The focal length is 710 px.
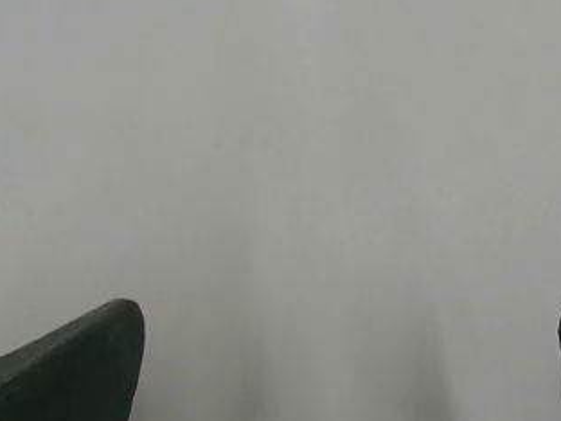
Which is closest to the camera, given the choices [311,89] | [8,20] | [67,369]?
[67,369]

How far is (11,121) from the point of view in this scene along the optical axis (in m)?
0.290

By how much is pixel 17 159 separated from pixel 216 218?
8.2cm

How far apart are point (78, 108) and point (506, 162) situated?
0.171m

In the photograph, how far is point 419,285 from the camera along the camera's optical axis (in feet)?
0.796

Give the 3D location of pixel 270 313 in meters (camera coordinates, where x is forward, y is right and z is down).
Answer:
(0.240, -0.003, 0.035)

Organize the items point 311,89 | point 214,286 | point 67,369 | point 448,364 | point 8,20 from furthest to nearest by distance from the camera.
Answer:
point 8,20 → point 311,89 → point 214,286 → point 448,364 → point 67,369

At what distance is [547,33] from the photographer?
0.998 ft

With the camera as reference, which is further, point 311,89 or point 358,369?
point 311,89

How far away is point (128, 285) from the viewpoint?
9.79 inches

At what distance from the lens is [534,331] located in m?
0.231

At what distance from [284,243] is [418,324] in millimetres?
56

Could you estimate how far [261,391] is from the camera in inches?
8.89

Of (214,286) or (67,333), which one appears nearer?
(67,333)

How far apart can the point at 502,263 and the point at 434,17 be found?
4.96 inches

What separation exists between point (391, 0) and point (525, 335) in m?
0.167

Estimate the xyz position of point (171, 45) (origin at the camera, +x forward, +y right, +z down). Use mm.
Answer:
(309, -45, -70)

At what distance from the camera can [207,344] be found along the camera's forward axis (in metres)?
0.236

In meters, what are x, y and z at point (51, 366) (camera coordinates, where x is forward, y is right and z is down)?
(0.112, -0.035, 0.024)

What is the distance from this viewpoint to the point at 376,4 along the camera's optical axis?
0.318 metres

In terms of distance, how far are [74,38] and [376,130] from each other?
0.137 m

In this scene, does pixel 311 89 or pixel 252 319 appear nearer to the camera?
pixel 252 319

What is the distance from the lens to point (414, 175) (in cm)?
26.7
